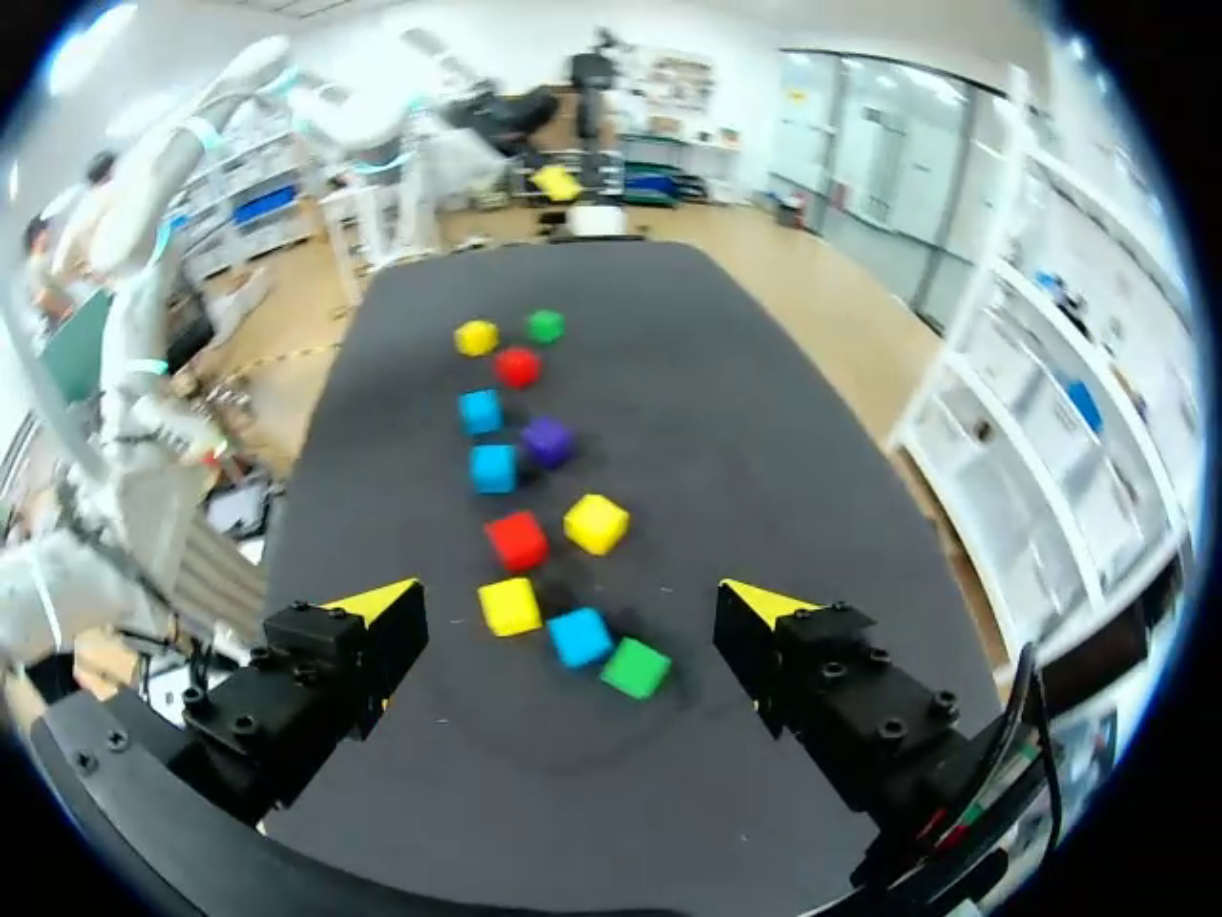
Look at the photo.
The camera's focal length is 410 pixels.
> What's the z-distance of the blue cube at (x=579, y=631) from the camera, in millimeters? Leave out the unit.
245
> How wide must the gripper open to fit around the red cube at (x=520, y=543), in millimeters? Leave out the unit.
36
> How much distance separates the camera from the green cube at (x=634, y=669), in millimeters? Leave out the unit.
228
